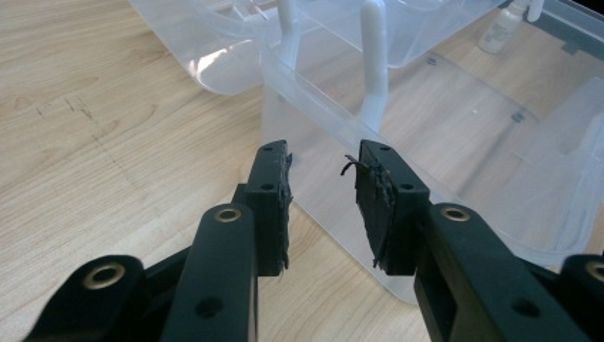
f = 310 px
The distance between the camera and the spot at pixel <198, 136> comes out to 0.26 meters.
The camera is separated from the spot at pixel <352, 124> by 0.14 meters.
Subtracting the depth of the spot at pixel <123, 130> from that of the spot at pixel <131, 22> gives 0.08 meters.
The spot at pixel <366, 22> is at a depth of 0.13 meters.
Of the spot at pixel <571, 235> and the spot at pixel <379, 311>, the more distant from the viewpoint is the spot at pixel <379, 311>.
